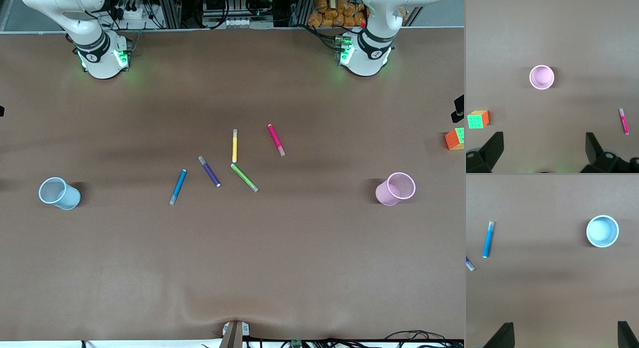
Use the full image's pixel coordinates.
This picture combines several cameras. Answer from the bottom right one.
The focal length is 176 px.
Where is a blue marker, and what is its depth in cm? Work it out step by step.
Pixel: (488, 239)
Edges: (485, 257), (492, 221)
Span in pixels = √((492 − 485)² + (257 − 221)²) = 37 px
Physical span ≈ 13.2 cm
Distance = focal length × physical span / span in pixels = 176 × 13.2 / 37 = 62.8 cm
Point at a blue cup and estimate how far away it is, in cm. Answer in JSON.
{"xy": [602, 231], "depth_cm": 57.6}
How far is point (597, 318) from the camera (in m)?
0.66
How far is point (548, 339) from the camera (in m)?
0.70
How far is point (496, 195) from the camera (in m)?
0.58
